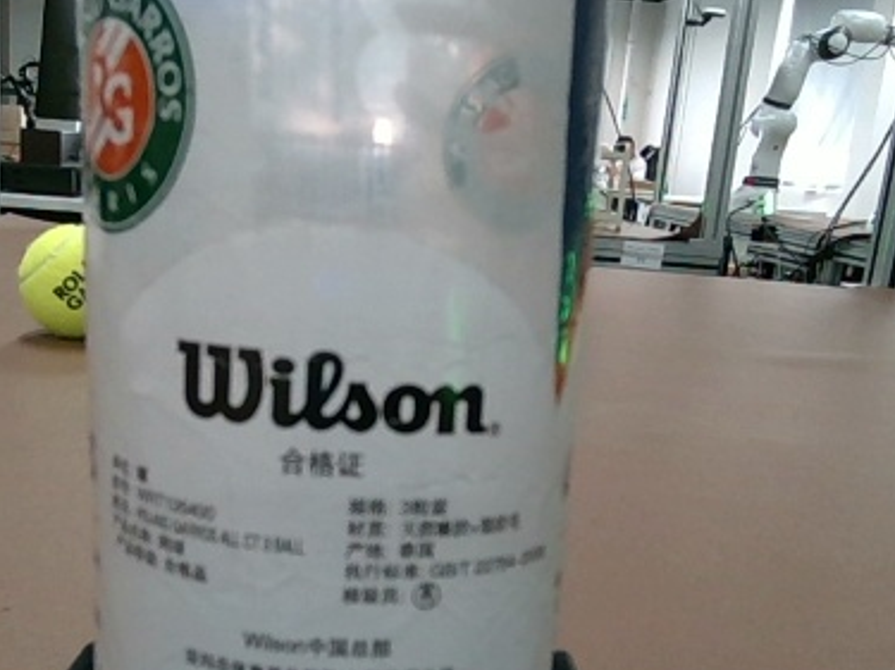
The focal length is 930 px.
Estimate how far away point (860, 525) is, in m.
0.35
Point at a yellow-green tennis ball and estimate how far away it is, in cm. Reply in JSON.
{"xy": [51, 277], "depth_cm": 52.8}
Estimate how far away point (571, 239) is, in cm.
10.8
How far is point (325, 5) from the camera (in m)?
0.09
